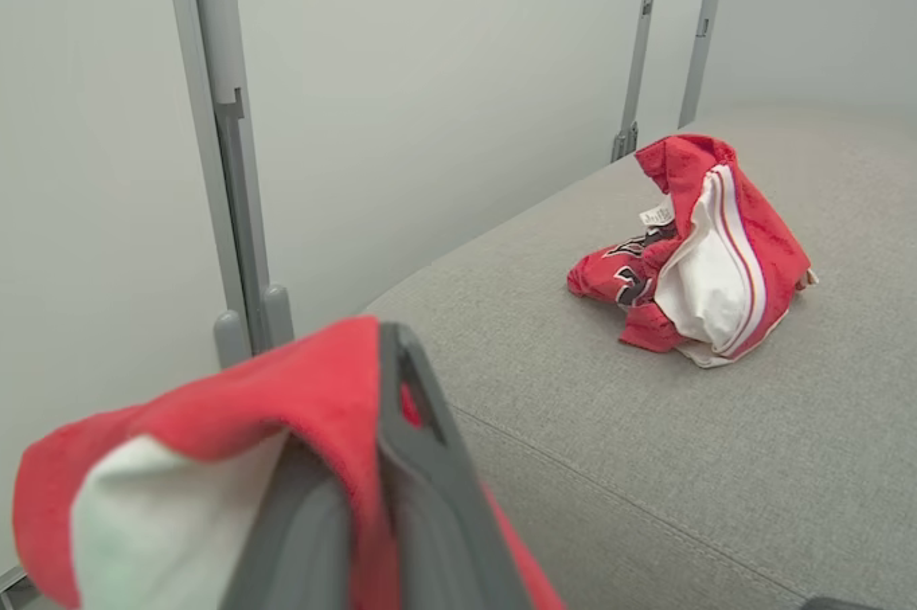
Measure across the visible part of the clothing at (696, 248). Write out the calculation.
True size ≈ 14.1 cm
Edge pixels: (626, 320), (755, 189)
Size in pixels = sqrt((755 - 626)^2 + (320 - 189)^2) = 184 px
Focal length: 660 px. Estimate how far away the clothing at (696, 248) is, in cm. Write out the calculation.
Depth = focal length * true size / size in pixels = 660 * 14.1 / 184 = 50.6 cm
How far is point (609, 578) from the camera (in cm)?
41.8
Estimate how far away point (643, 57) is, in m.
1.51
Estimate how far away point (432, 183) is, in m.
1.06
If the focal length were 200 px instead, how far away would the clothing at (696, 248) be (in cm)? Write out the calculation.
Depth = focal length * true size / size in pixels = 200 * 14.1 / 184 = 15.3 cm
